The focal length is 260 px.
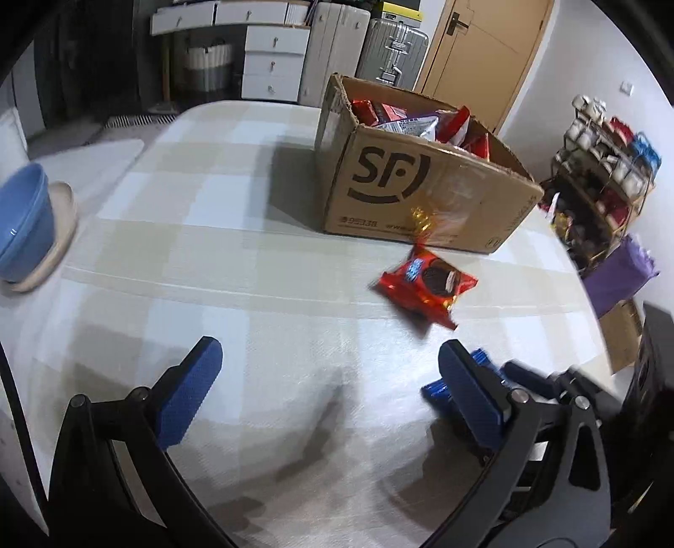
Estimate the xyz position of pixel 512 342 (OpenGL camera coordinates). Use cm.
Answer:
(19.9, -7.9, -22.0)

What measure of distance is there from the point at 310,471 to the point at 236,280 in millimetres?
157

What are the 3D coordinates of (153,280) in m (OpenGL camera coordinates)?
(-0.153, -0.010, -0.187)

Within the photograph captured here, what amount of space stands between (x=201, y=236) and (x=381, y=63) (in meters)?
2.02

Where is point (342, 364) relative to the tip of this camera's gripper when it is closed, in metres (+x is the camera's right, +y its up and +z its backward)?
(0.009, -0.035, -0.049)

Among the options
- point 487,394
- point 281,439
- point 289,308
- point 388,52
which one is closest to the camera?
point 487,394

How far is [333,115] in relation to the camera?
8.89 inches

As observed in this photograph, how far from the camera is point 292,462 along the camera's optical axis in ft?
0.43

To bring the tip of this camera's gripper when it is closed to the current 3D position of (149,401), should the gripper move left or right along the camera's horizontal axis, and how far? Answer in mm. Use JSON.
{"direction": "left", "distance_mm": 55}

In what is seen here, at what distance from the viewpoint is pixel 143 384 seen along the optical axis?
13.6 centimetres

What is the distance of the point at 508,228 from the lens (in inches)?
9.81

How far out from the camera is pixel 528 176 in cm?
22.6

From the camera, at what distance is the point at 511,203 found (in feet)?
0.71

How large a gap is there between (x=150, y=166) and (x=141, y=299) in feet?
0.71

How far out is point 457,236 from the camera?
261 mm

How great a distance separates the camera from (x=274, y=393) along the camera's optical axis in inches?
6.21

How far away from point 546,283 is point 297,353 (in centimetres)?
38.5

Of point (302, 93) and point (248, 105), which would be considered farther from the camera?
point (302, 93)

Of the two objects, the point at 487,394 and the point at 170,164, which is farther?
the point at 170,164

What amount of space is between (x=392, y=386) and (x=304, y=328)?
8.1cm

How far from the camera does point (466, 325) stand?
0.730 feet

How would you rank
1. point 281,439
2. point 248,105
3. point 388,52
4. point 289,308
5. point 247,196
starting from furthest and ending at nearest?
point 388,52
point 248,105
point 247,196
point 289,308
point 281,439

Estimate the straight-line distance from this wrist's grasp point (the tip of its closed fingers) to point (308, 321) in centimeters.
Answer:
6.8

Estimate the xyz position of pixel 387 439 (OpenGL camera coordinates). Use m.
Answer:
(0.041, -0.119, -0.149)

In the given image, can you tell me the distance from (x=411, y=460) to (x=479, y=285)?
203mm

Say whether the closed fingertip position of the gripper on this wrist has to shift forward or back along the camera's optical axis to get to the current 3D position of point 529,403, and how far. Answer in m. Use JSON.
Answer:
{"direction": "back", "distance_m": 0.075}

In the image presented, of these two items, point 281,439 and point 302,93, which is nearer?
point 281,439
